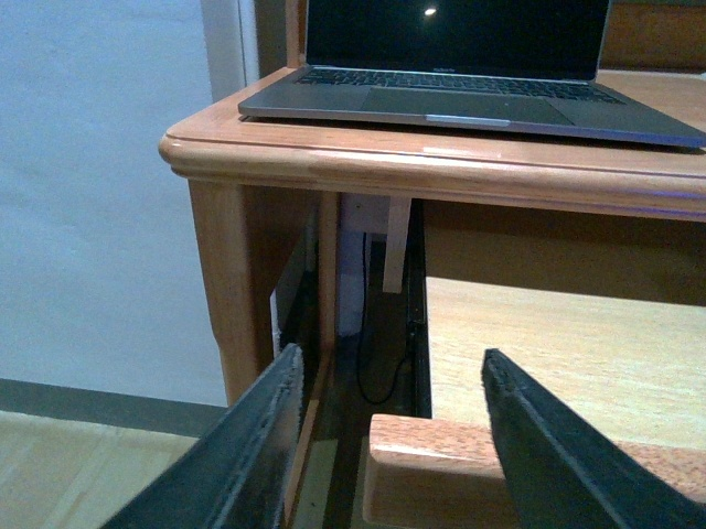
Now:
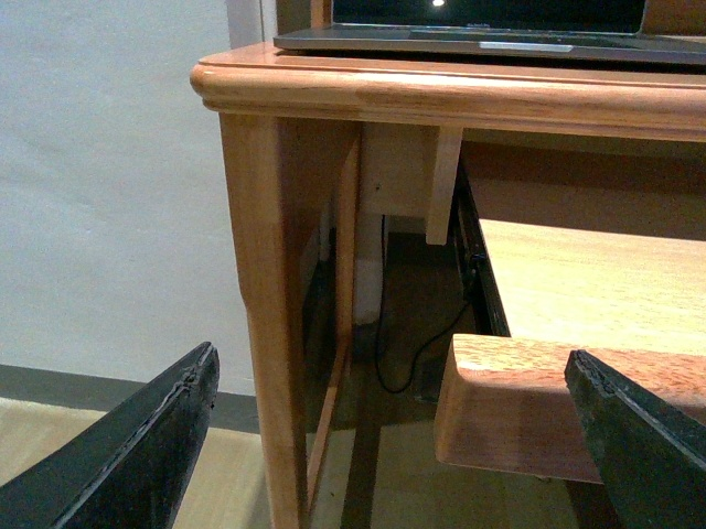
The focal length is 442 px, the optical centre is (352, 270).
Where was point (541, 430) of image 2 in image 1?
[441, 502]
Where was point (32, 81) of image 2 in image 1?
[17, 109]
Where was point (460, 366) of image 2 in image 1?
[373, 448]
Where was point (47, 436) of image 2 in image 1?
[34, 447]
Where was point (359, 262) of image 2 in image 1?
[341, 276]
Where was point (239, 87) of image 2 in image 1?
[203, 160]
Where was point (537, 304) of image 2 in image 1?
[462, 372]
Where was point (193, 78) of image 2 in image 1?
[161, 149]
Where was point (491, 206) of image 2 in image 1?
[442, 262]
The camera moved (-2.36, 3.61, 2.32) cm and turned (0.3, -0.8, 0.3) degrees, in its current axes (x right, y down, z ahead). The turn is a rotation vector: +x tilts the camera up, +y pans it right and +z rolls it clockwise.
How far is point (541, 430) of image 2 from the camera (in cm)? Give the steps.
Same point in image 1: (441, 502)
Lens distortion: small
Corrected for the turn = (441, 502) rotated by (-0.3, 0.8, -0.3) degrees = (449, 505)
Parallax in x = 449 - 541 = -92 px
Pixels from centre = 449 - 352 = 97 px
Depth = (focal length * move right - pixels from centre * move ahead) / parallax = (442 * (-2.36) - 97 * 2.32) / (-92) = (-1043.12 - 225.04) / (-92) = -1268.16 / (-92) = 13.8 cm
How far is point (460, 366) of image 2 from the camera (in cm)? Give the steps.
Same point in image 1: (373, 448)
Lens distortion: small
Corrected for the turn = (373, 448) rotated by (-0.3, 0.8, -0.3) degrees = (380, 451)
Parallax in y = 451 - 366 = 85 px
Pixels from centre = 451 - 270 = 181 px
Depth = (focal length * move down - pixels from centre * move ahead) / parallax = (442 * 3.61 - 181 * 2.32) / 85 = (1595.62 - 419.92) / 85 = 1175.7 / 85 = 13.8 cm
